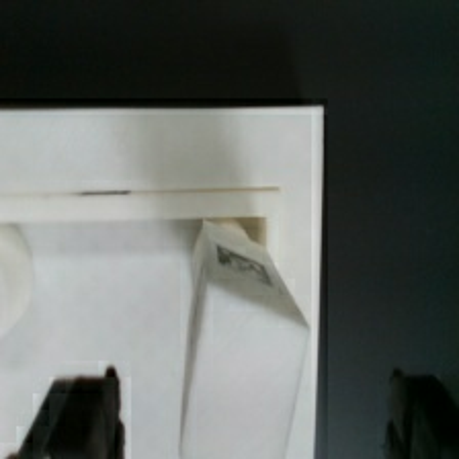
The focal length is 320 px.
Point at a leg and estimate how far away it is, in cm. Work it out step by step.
Pixel: (251, 328)
Opposite edges: (190, 338), (306, 348)
Size in the image = √((306 − 190)² + (348 − 338)²) = 116 px
Physical size ≈ 3.2 cm
Depth = focal length × physical size / size in the image = 320 × 3.2 / 116 = 8.8 cm
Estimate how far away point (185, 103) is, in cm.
16.8
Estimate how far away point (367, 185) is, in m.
0.18
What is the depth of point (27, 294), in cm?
15.8
